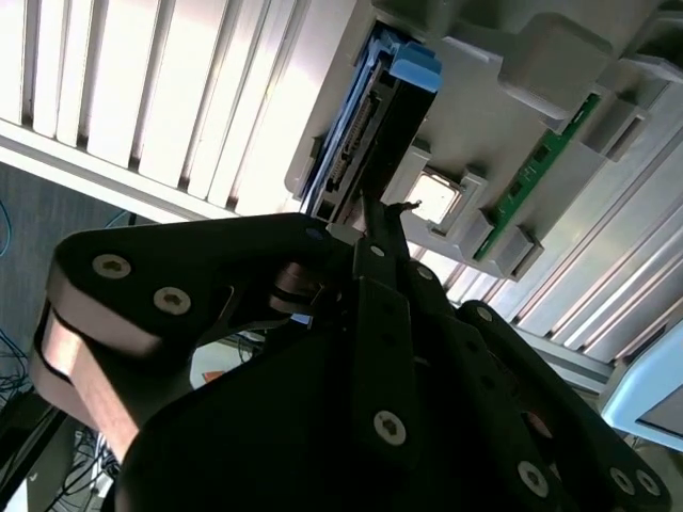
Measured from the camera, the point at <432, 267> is 14.3 inches away.
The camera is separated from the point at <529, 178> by 11.4 inches.
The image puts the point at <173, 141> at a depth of 12.4 inches.
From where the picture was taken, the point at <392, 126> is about 5.9 inches away.
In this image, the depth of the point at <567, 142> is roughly 10.6 inches.
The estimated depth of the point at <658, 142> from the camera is 11.8 inches.
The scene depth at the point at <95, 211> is 50.5 inches.
